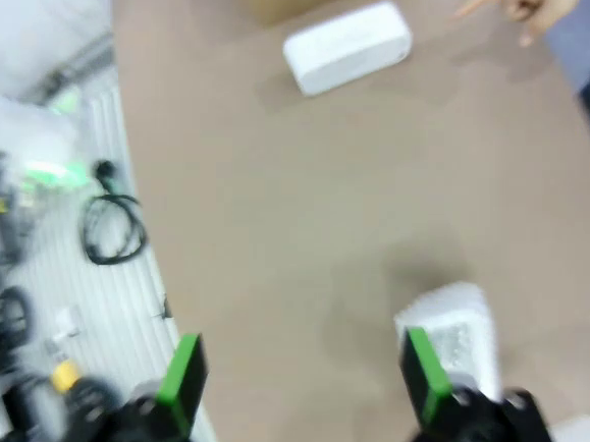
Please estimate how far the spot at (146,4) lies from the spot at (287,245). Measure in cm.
approx. 46.9 cm

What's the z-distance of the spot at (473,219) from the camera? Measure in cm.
approx. 38.6 cm

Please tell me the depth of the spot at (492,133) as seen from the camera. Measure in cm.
approx. 38.6 cm

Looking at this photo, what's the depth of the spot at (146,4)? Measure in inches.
approx. 20.3 in

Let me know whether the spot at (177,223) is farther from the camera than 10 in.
yes

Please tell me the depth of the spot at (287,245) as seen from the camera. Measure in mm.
approx. 431 mm

